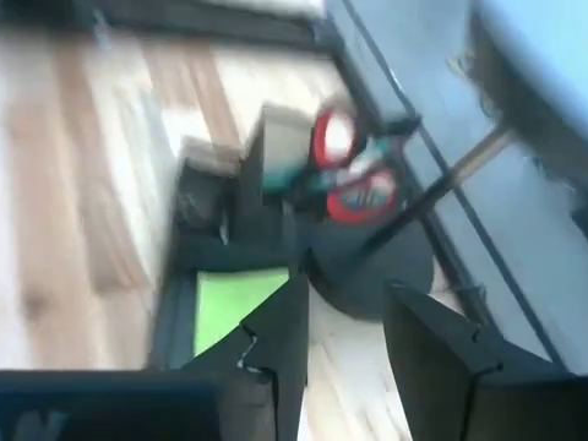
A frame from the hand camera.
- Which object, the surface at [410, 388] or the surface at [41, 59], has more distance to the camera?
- It's the surface at [41, 59].
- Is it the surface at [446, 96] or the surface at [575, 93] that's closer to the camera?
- The surface at [575, 93] is closest.
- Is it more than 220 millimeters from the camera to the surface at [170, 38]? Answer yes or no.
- Yes
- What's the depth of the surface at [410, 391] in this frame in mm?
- I'd estimate 82 millimeters.
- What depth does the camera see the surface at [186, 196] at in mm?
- It's about 350 millimeters away.
